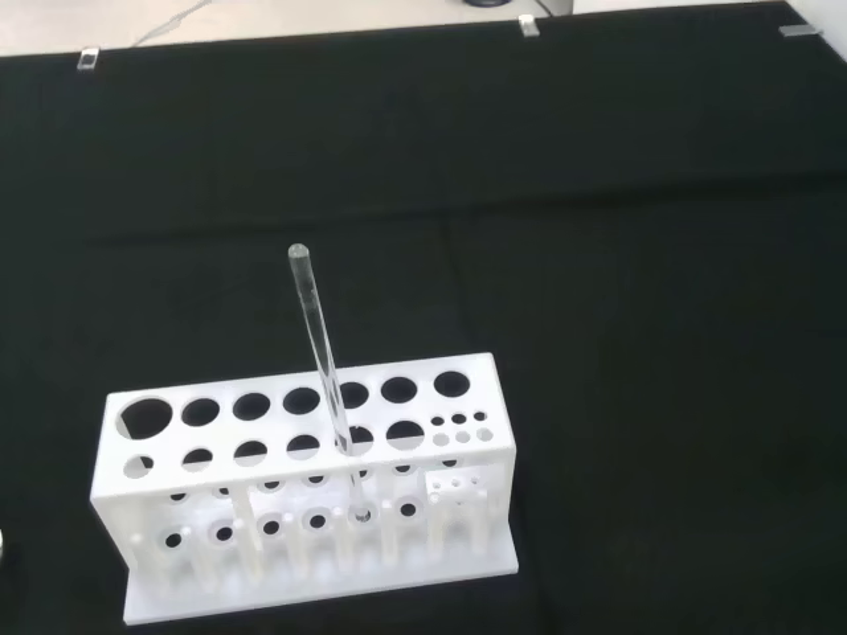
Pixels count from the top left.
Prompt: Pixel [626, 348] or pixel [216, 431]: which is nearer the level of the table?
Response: pixel [626, 348]

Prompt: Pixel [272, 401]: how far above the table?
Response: 87 millimeters

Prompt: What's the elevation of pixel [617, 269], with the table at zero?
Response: 0 millimeters

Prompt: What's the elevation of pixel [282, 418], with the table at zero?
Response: 87 millimeters

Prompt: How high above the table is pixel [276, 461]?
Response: 88 millimeters

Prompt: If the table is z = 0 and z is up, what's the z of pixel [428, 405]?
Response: 87 millimeters

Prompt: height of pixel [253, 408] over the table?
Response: 67 millimeters

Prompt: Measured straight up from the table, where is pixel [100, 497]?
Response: 86 millimeters

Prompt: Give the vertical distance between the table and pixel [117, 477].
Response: 88 millimeters

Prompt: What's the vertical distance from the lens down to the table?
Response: 459 millimeters

